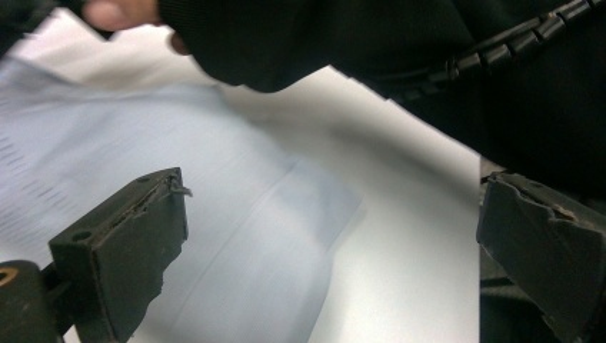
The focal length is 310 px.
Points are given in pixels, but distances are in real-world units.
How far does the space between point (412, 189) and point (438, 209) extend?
27 millimetres

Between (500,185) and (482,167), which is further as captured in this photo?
(482,167)

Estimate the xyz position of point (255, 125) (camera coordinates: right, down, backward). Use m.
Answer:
(-0.045, -0.044, -0.289)

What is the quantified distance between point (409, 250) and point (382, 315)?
56 mm

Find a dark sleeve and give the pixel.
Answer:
(300, 39)

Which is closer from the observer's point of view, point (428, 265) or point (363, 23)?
point (363, 23)

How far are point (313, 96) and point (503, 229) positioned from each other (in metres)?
0.282

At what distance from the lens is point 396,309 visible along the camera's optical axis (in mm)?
198

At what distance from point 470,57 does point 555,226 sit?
0.161 metres

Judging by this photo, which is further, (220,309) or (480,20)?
(480,20)

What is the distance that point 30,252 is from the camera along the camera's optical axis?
14.5cm

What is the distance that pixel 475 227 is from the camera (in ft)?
0.851

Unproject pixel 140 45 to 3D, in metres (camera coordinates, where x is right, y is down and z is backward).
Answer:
(-0.181, -0.141, -0.344)

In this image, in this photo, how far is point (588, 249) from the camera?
0.059 metres

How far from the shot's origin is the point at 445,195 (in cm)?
27.8

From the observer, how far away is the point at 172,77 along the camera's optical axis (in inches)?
12.35

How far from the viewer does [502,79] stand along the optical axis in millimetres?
202

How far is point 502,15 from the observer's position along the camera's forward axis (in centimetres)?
18.6
